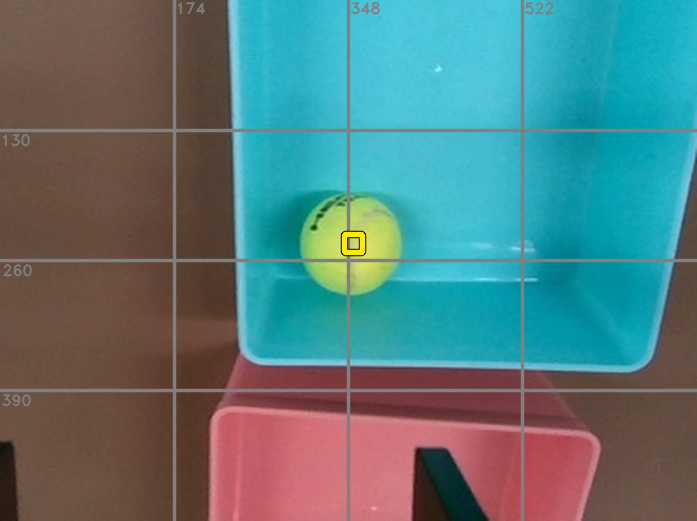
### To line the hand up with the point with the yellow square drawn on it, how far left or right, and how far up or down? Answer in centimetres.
right by 6.7; up by 1.2

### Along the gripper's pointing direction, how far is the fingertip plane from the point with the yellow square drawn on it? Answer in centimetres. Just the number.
26.0

